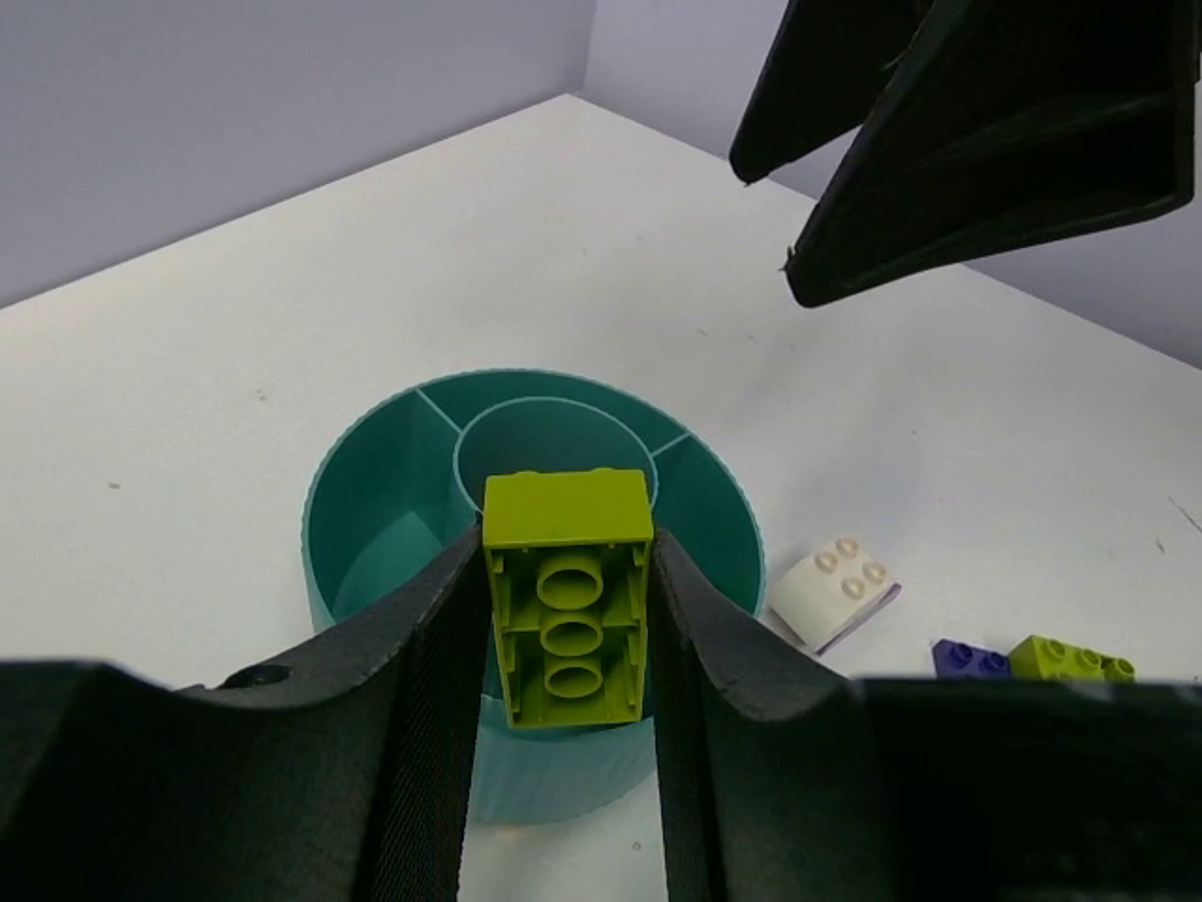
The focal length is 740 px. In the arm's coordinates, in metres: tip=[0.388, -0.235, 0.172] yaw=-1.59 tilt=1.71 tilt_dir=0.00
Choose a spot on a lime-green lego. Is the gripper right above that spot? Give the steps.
Lime-green lego: pixel (566, 534)
Spot straight below the gripper: (569, 543)
Offset right in the image: about -0.002 m
Offset up in the image: about -0.009 m
Image right, in the arm's axes = (cos(yaw), sin(yaw)) = (cos(-1.59), sin(-1.59)) = (-0.019, -1.000)
Image up, in the arm's axes = (-sin(yaw), cos(yaw)) = (1.000, -0.019)
Move = offset right * image right + offset up * image up = -0.002 * (-0.019, -1.000) + (-0.009) * (1.000, -0.019) = (-0.009, 0.002) m
Goal = tip + move = (0.388, -0.235) + (-0.009, 0.002) = (0.379, -0.233) m
Length of the move = sqrt((-0.009)^2 + 0.002^2) = 0.009 m
Lined up (within 0.02 m)? 0.009 < 0.02, so yes
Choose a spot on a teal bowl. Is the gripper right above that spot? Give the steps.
Teal bowl: pixel (399, 487)
Spot straight below the gripper: (569, 543)
Offset right in the image: about -0.058 m
Offset up in the image: about 0.112 m
Image right, in the arm's axes = (cos(yaw), sin(yaw)) = (cos(-1.59), sin(-1.59)) = (-0.019, -1.000)
Image up, in the arm's axes = (-sin(yaw), cos(yaw)) = (1.000, -0.019)
Move = offset right * image right + offset up * image up = -0.058 * (-0.019, -1.000) + 0.112 * (1.000, -0.019) = (0.113, 0.056) m
Goal = tip + move = (0.388, -0.235) + (0.113, 0.056) = (0.501, -0.179) m
Length of the move = sqrt(0.113^2 + 0.056^2) = 0.126 m
Lined up (within 0.02 m)? 0.126 >= 0.02, so no
